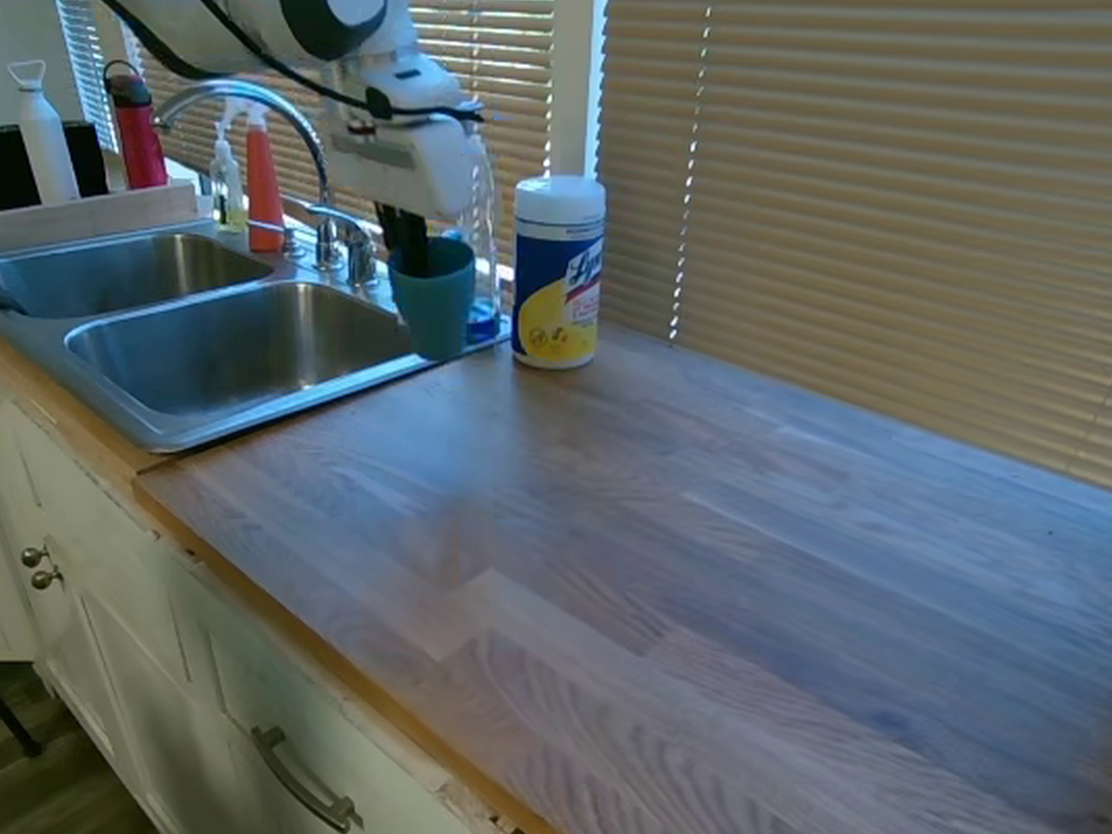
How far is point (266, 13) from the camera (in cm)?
54.2
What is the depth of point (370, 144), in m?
0.708
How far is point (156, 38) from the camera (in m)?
0.587
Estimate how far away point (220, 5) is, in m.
0.551
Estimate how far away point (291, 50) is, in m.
0.563
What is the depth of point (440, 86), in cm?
63.2
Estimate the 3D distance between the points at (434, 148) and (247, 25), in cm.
15.5
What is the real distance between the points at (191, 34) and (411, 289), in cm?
27.8
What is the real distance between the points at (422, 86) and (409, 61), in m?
0.037
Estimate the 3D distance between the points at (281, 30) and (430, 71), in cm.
13.8
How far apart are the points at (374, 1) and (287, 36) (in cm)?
7.2
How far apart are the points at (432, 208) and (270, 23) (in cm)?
17.9
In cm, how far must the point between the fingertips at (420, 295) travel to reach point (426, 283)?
1.8
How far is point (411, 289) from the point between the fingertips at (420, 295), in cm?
1.9
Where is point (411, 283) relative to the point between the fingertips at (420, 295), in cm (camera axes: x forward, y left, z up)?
-2.3, 0.6, 0.6
